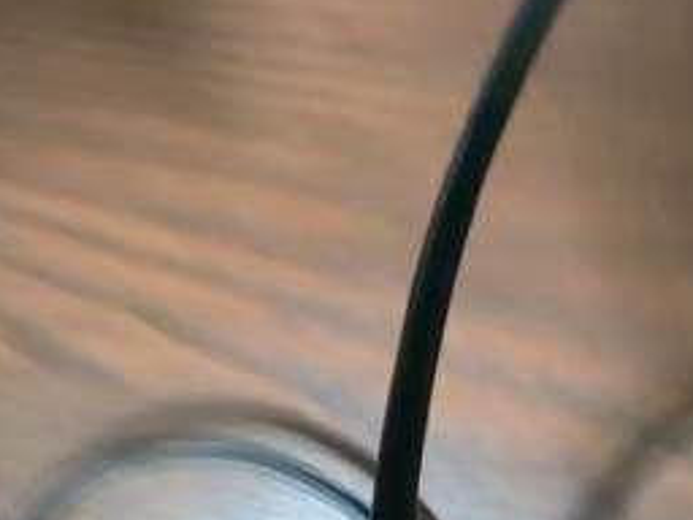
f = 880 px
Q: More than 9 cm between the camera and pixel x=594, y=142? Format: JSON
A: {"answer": true}
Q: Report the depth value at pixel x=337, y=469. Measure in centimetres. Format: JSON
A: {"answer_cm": 22.0}
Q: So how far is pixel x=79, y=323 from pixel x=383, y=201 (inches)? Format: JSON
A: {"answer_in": 3.5}
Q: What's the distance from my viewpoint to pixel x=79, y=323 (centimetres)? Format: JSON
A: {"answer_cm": 24.2}
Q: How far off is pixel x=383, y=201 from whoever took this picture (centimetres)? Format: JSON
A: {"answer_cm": 22.4}
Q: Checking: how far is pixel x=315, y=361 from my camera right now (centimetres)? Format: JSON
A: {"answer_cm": 22.4}
